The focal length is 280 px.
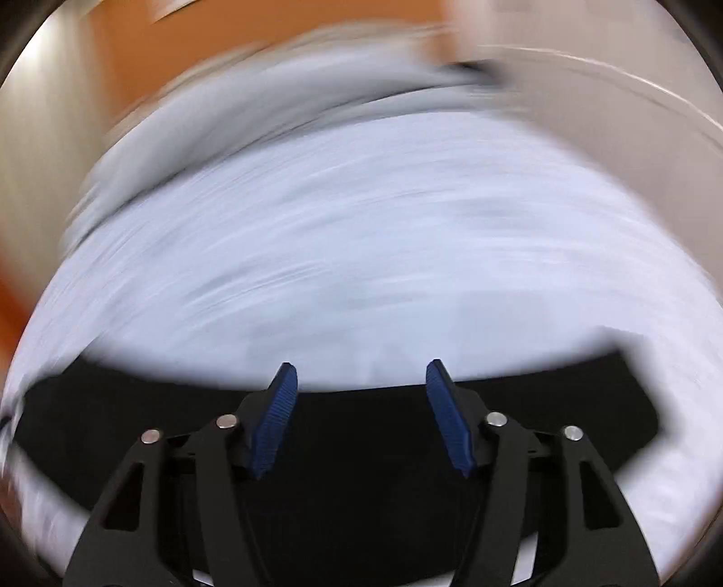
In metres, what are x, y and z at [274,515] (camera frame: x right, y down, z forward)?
(-0.059, 0.156, 0.141)

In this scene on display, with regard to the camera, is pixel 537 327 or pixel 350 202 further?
pixel 350 202

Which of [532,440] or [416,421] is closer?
[532,440]

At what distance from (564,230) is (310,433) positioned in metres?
0.308

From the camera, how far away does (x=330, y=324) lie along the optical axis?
237 millimetres

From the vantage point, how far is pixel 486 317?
0.203 m

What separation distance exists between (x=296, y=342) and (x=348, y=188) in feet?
0.791

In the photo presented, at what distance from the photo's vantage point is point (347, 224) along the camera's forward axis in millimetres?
320

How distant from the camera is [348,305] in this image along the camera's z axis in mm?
245

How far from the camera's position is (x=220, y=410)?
19.7cm

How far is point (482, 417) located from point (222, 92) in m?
0.953

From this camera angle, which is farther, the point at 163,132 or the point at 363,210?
the point at 163,132

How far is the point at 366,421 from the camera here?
17.2 centimetres

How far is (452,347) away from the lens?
0.197m

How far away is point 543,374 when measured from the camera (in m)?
0.159

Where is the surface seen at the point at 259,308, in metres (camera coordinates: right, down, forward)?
(-0.102, 0.015, 0.269)

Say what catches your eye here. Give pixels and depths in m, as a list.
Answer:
- pants [362, 474]: 0.150 m
- sheet [362, 249]: 0.286 m

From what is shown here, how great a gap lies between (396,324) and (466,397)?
0.134 m
